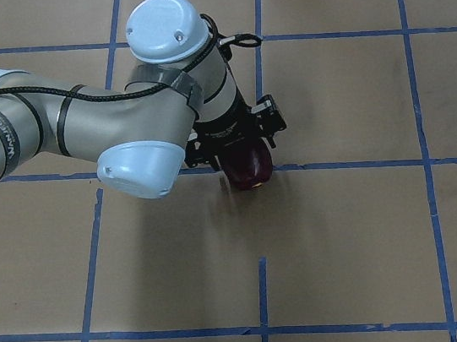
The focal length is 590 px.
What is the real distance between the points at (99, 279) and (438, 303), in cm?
46.7
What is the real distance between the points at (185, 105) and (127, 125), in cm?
6.0
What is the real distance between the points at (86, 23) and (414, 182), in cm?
60.8
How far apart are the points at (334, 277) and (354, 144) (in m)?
0.209
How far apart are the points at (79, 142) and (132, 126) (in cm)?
5.8
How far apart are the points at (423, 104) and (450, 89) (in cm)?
5.3
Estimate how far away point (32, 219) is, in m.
0.871
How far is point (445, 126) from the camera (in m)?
0.898
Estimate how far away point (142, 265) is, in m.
0.832
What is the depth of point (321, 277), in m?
0.809
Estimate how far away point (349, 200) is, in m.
0.857
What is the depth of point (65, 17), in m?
1.031
